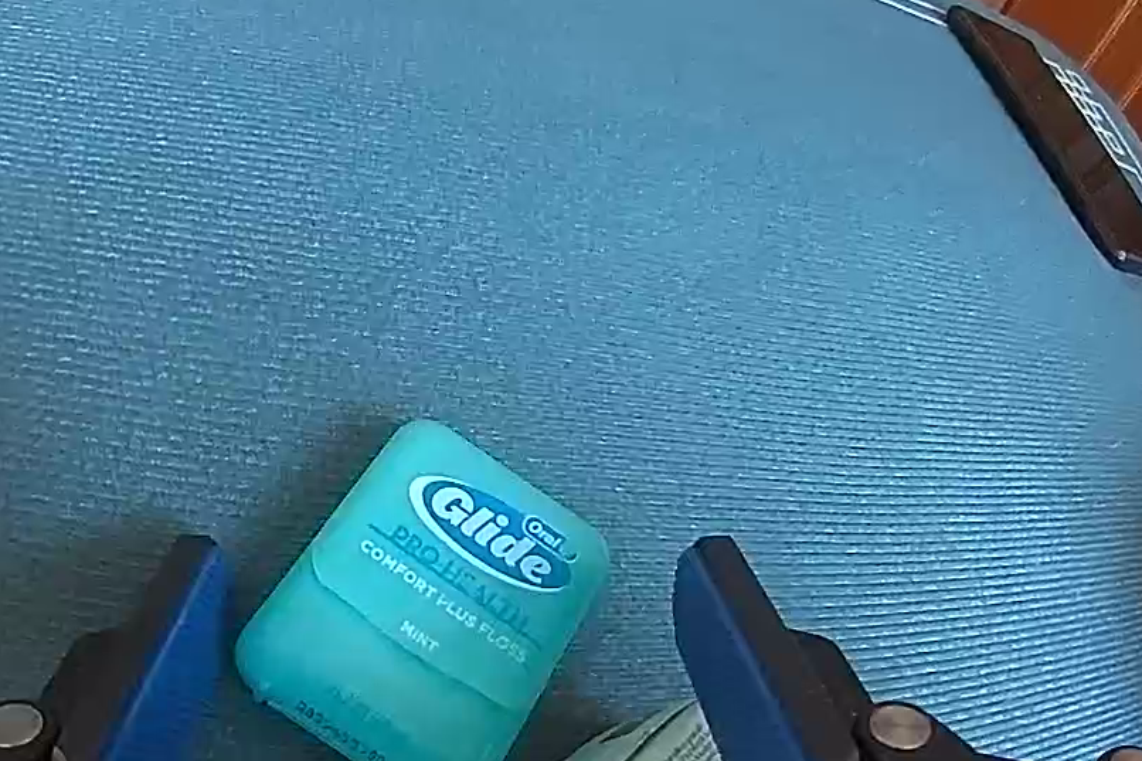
Would the teal floss case make it through a 4 inches-wide passage? Answer: Yes.
